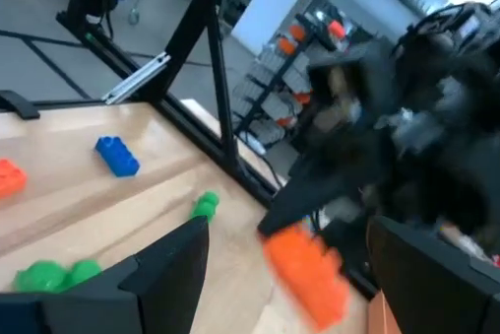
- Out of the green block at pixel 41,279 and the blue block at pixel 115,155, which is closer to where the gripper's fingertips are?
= green block
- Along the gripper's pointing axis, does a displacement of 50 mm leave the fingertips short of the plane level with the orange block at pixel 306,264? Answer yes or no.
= no
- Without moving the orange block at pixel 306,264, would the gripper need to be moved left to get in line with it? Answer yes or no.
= no
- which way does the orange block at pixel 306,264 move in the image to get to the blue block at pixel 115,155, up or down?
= up
